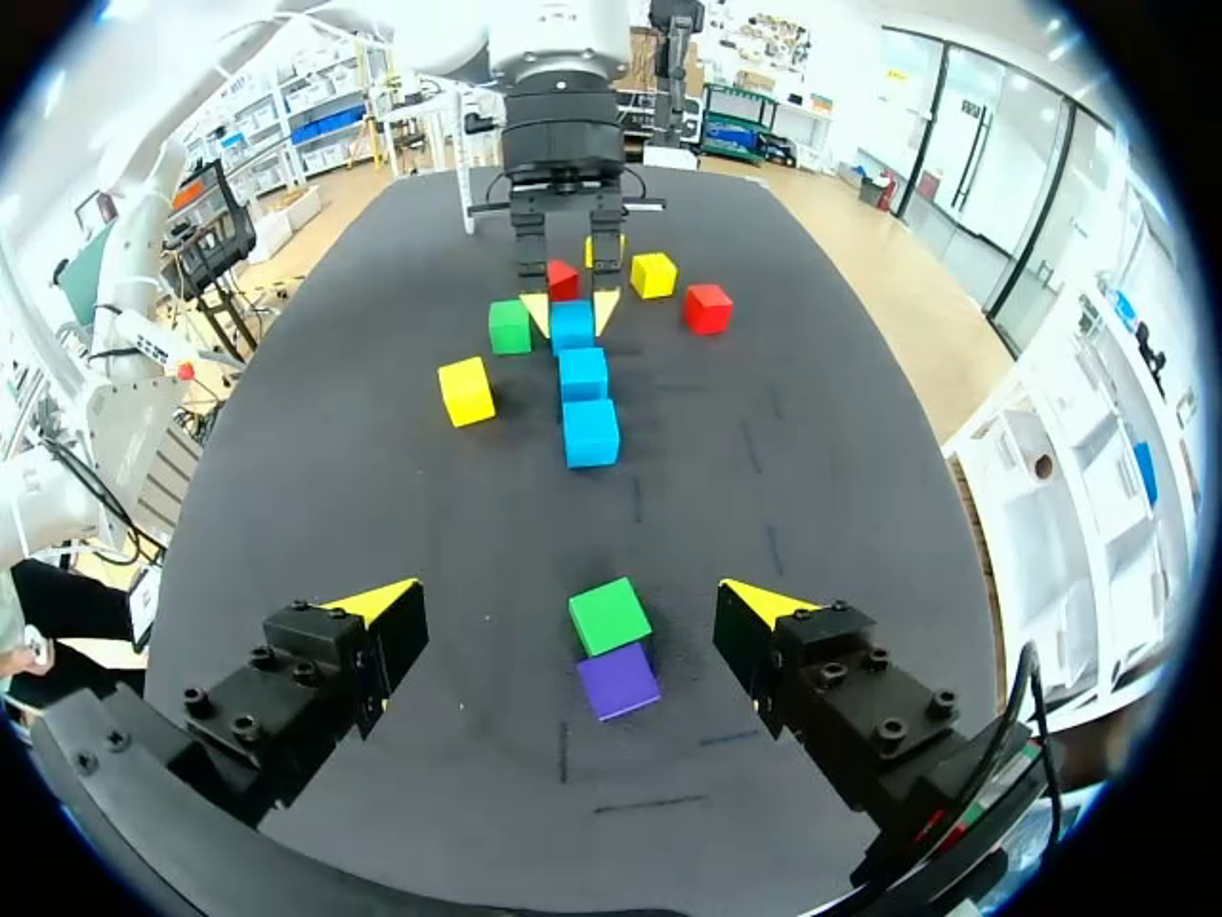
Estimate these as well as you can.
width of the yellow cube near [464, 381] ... 3.1 cm.
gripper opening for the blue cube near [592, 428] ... 3.0 cm.
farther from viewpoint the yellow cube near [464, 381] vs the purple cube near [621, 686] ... The yellow cube.
